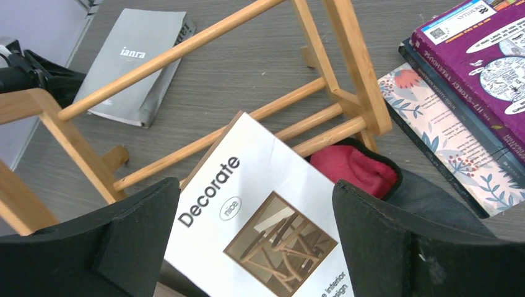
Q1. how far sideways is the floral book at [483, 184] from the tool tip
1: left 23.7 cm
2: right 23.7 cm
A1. 2

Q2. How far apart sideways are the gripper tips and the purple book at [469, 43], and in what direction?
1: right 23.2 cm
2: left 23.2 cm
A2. 1

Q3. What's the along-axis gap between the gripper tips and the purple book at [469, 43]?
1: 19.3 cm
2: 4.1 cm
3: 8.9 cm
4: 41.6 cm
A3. 1

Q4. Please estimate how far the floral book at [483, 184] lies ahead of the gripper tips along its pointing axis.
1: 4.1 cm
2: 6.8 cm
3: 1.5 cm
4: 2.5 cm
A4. 2

